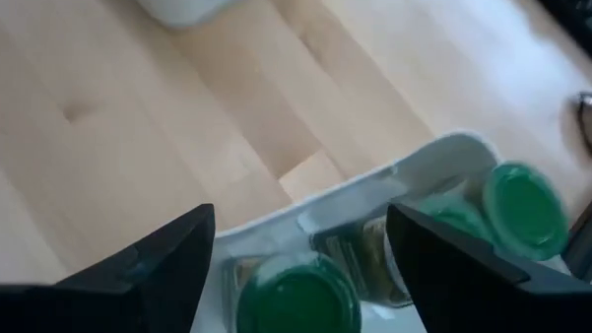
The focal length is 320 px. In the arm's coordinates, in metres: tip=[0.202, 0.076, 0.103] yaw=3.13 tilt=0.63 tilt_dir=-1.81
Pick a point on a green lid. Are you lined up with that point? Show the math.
Green lid: pixel (297, 304)
Spot straight below the gripper: (263, 229)
Offset right in the image ≈ 0.000 m
Offset up in the image ≈ -0.031 m
Image right, in the arm's axes = (cos(yaw), sin(yaw)) = (cos(3.13), sin(3.13)) = (-1.000, 0.012)
Image up, in the arm's axes = (-sin(yaw), cos(yaw)) = (-0.012, -1.000)
Move = offset right · image right + offset up · image up = 0.000 · (-1.000, 0.012) + (-0.031) · (-0.012, -1.000) = (0.000, 0.031) m
Target = tip + move = (0.202, 0.076) + (0.000, 0.031) = (0.202, 0.107) m
Distance to move = √(0.000² + 0.031²) = 0.031 m
Lined up (within 0.02 m)? 0.031 ≥ 0.02, so no
